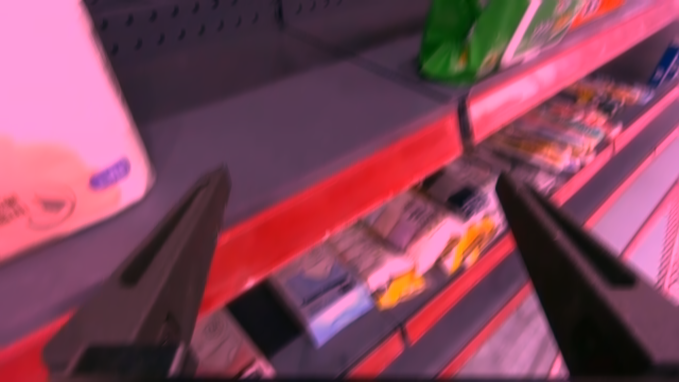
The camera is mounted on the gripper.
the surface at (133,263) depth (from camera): 8.4 centimetres.
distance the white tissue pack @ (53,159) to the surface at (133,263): 14.9 centimetres.
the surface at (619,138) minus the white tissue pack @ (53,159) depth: 80.2 centimetres.
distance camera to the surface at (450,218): 66.8 centimetres.
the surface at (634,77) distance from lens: 122.5 centimetres.
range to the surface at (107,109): 19.8 centimetres.
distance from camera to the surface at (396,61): 38.6 centimetres.
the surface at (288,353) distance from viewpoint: 56.0 centimetres.
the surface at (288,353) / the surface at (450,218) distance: 37.9 centimetres.
